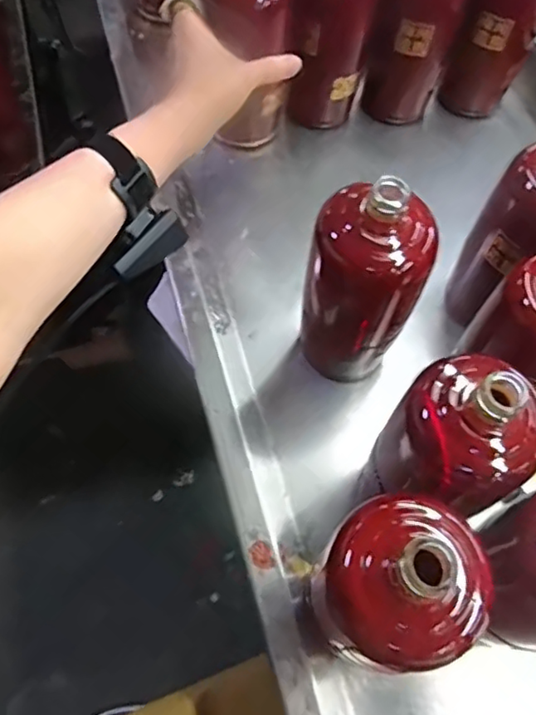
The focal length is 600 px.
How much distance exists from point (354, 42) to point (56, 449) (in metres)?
0.877

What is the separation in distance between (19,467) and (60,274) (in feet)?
2.740

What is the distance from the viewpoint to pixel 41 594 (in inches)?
42.73

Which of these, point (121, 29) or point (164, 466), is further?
point (164, 466)

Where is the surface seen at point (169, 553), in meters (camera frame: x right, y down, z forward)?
(-0.181, 0.361, 1.120)

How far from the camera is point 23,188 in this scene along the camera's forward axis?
1.235ft

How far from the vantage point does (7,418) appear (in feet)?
3.591

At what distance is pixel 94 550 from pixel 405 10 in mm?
989

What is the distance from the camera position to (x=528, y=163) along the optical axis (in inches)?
16.64

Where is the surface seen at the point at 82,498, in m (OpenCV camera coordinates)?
(-0.347, 0.264, 1.140)

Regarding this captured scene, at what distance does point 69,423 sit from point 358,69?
0.823 meters

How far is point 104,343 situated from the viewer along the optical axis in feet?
3.856

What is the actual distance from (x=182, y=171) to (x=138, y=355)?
0.630 meters

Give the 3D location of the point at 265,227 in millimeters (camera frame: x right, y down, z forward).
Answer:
(-3, -144, 659)

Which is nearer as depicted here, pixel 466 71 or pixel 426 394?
pixel 426 394

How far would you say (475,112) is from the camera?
2.230 ft

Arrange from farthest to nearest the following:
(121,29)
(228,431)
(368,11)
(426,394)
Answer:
(121,29) > (368,11) > (228,431) > (426,394)

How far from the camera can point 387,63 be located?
0.616m

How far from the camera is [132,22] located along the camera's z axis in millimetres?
711

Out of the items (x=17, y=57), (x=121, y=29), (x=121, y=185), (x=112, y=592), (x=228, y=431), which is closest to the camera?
(x=121, y=185)

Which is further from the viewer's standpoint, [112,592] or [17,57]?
[112,592]

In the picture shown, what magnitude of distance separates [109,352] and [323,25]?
0.775m

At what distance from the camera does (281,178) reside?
649 millimetres
